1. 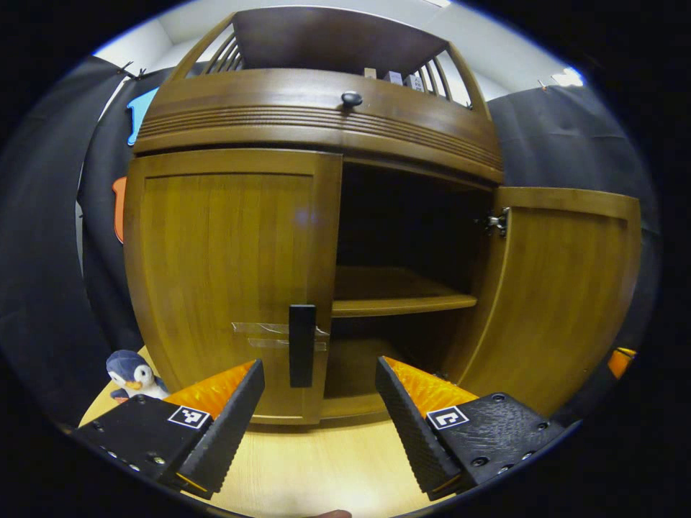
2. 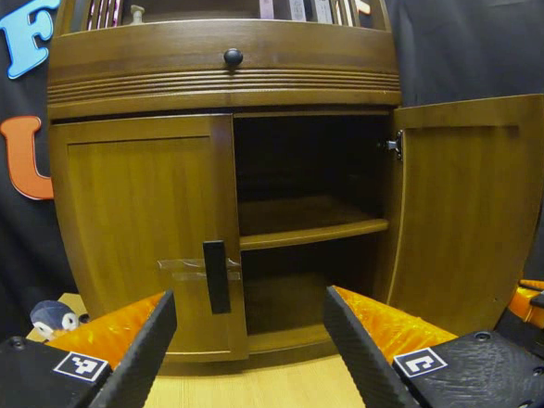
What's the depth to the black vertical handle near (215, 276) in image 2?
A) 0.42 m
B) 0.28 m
A
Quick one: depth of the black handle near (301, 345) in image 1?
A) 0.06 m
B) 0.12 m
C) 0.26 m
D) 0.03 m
C
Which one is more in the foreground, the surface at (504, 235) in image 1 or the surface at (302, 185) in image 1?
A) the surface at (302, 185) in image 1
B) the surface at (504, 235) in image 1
A
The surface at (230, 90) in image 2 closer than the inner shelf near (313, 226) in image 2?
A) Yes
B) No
A
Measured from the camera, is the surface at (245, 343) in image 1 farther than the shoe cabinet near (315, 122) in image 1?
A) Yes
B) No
A
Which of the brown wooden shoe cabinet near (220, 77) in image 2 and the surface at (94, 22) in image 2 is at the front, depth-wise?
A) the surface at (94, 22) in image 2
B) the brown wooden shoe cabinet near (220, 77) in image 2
B
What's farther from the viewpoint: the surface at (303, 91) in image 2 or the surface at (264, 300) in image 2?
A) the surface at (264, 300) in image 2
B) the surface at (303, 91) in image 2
A
